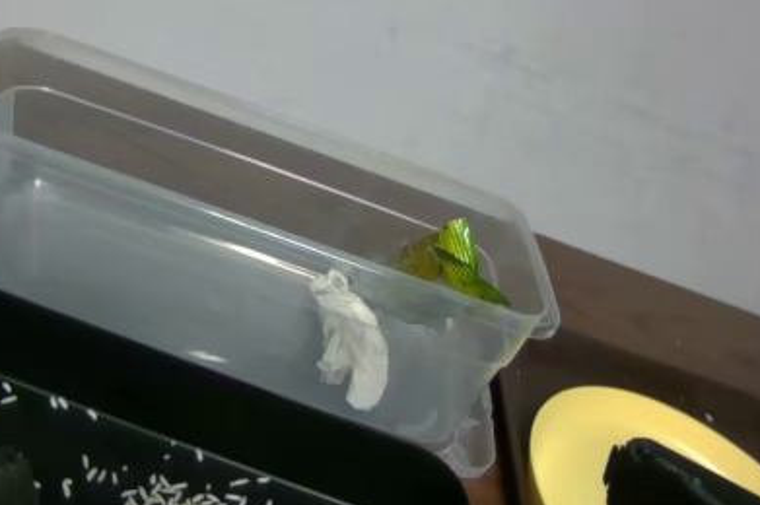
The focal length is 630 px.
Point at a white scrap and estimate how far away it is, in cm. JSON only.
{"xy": [358, 352], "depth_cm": 29.8}
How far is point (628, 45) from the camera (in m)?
0.52
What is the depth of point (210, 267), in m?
0.28
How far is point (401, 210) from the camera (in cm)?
38.5
